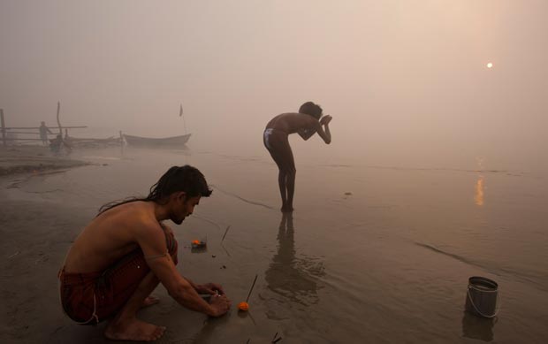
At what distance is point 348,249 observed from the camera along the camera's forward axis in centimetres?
432

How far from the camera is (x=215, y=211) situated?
640 centimetres

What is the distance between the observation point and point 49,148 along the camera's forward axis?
25.0 metres

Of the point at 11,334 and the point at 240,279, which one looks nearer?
the point at 11,334

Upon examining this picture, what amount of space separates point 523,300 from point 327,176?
862 centimetres

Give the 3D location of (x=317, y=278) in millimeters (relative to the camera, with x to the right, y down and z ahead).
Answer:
(458, 1109, 3459)

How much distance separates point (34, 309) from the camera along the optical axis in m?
2.70

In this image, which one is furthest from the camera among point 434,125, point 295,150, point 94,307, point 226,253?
point 434,125

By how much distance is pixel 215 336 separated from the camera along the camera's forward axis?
2363 millimetres

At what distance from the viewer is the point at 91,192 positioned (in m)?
8.15

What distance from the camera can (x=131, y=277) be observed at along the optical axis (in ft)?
7.18

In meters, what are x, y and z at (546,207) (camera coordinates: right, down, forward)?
(5.78, 0.75, 7.01)

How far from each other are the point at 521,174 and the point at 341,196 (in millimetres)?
8293

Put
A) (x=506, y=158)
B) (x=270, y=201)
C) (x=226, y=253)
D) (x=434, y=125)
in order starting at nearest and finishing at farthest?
(x=226, y=253), (x=270, y=201), (x=506, y=158), (x=434, y=125)

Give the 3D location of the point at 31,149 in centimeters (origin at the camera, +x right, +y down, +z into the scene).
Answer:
(-1622, -148, 2211)

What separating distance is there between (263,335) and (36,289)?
7.18 ft

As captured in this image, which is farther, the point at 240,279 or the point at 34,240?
the point at 34,240

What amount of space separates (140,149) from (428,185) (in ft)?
75.9

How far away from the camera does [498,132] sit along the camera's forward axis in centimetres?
4216

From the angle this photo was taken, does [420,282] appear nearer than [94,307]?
No

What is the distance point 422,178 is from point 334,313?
9.52 metres

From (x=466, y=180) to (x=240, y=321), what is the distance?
10265 millimetres

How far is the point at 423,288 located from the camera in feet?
10.6
